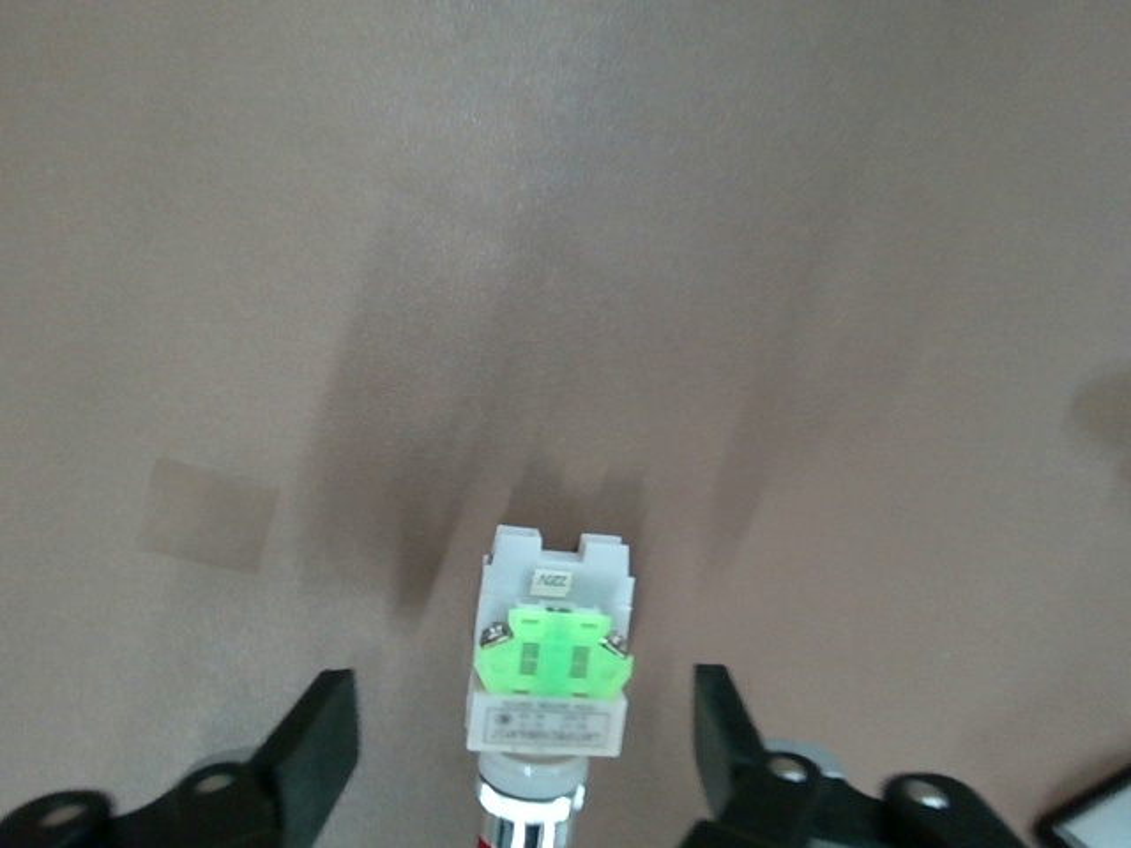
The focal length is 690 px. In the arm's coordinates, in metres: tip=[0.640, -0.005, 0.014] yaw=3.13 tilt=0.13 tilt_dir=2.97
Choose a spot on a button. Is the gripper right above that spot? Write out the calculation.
Button: at (523, 732)
Spot straight below the gripper: (527, 690)
Error right in the image ≈ -0.002 m
Error up in the image ≈ -0.007 m
Image right, in the arm's axes = (cos(yaw), sin(yaw)) = (cos(3.13), sin(3.13)) = (-1.000, 0.012)
Image up, in the arm's axes = (-sin(yaw), cos(yaw)) = (-0.012, -1.000)
Move = error right · image right + error up · image up = -0.002 · (-1.000, 0.012) + (-0.007) · (-0.012, -1.000) = (0.002, 0.007) m
Goal = tip + move = (0.640, -0.005) + (0.002, 0.007) = (0.642, 0.002) m
Distance to move = √(0.002² + 0.007²) = 0.007 m
Lined up (within 0.02 m)? 0.007 < 0.02, so yes
